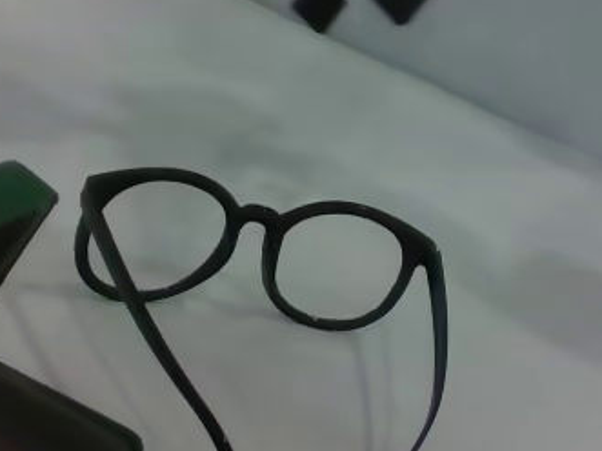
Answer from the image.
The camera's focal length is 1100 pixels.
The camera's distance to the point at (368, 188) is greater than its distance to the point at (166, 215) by 130 mm.
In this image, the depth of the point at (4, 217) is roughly 275 mm.
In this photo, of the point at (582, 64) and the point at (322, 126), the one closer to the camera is the point at (322, 126).
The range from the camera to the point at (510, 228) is 652 mm.
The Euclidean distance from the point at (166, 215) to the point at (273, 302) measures 80 mm.
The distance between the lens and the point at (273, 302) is 446 mm.
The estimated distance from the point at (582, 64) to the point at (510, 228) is 267 mm.
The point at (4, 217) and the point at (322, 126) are 443 mm apart.
